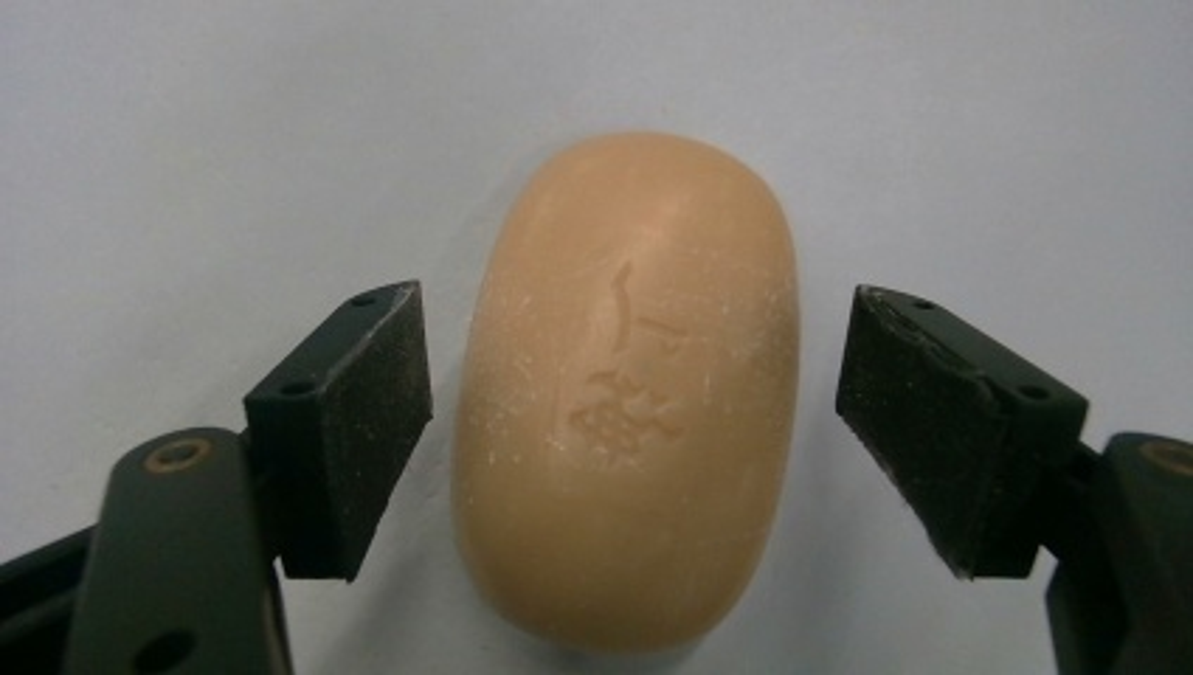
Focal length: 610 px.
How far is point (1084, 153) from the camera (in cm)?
14.0
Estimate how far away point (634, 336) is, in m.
0.09
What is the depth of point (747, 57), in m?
0.14
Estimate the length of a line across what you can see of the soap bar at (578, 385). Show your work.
True span ≈ 5.4 cm
Edge pixels: (462, 371), (792, 412)
Span in pixels = √((792 − 462)² + (412 − 371)²) = 333 px
